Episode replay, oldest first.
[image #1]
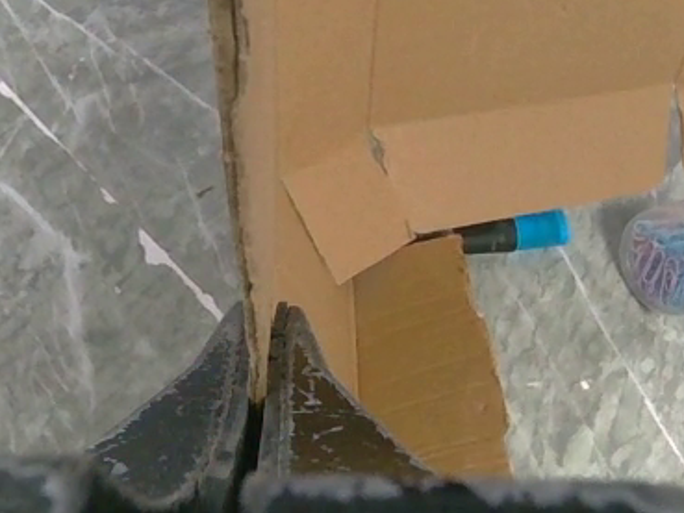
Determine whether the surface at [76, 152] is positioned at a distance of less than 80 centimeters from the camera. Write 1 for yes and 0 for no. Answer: 1
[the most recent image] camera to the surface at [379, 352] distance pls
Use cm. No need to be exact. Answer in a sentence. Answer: The surface at [379, 352] sits 36 centimeters from the camera.
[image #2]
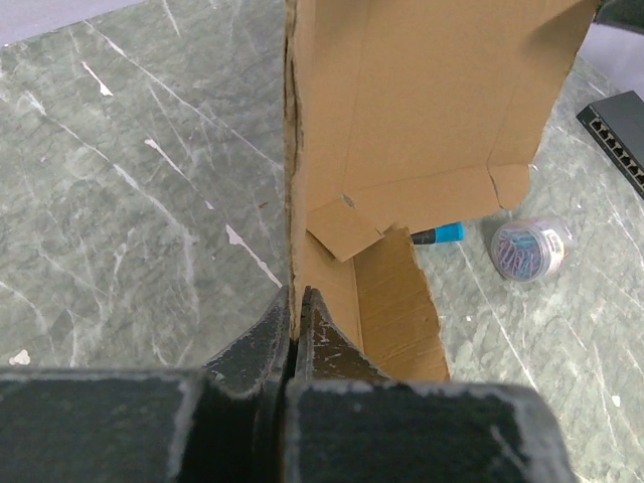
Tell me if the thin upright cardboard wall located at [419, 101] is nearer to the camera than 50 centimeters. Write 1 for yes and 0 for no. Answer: 1
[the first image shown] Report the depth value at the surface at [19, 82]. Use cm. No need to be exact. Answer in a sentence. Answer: From where the picture was taken, the surface at [19, 82] is about 41 centimeters away.
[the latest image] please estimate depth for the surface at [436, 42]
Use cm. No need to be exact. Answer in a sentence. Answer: The image puts the surface at [436, 42] at a depth of 32 centimeters.
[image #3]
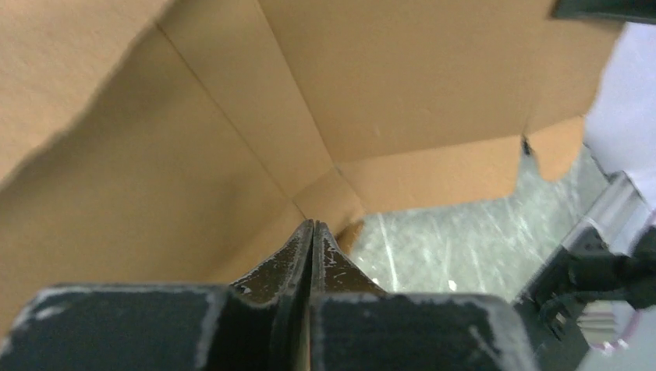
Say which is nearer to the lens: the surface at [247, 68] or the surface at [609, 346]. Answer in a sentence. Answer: Checking the surface at [247, 68] against the surface at [609, 346], the one with less depth is the surface at [247, 68].
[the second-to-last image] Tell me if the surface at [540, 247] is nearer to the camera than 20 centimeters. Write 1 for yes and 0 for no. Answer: 0
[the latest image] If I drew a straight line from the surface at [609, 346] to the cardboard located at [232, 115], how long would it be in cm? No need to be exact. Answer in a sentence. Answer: The actual distance between the surface at [609, 346] and the cardboard located at [232, 115] is close to 60 centimeters.
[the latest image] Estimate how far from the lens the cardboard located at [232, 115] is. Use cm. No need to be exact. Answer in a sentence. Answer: From the lens, the cardboard located at [232, 115] is about 25 centimeters away.
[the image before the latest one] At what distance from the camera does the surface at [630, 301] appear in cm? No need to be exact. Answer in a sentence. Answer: The image puts the surface at [630, 301] at a depth of 46 centimeters.
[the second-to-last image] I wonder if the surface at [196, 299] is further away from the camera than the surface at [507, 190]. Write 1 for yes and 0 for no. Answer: 0
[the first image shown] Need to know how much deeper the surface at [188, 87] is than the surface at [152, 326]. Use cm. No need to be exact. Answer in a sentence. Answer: From the viewpoint, the surface at [188, 87] is farther than the surface at [152, 326] by approximately 6 centimeters.
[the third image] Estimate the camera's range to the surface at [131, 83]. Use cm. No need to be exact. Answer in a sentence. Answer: The range from the camera to the surface at [131, 83] is 18 centimeters.
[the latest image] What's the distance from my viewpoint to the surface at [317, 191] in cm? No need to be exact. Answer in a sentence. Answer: The camera depth at the surface at [317, 191] is 35 centimeters.
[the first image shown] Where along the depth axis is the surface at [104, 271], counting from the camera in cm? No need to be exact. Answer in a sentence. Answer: The surface at [104, 271] sits 37 centimeters from the camera.
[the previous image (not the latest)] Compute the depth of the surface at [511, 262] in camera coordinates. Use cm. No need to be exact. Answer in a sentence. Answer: The z-distance from the camera to the surface at [511, 262] is 42 centimeters.
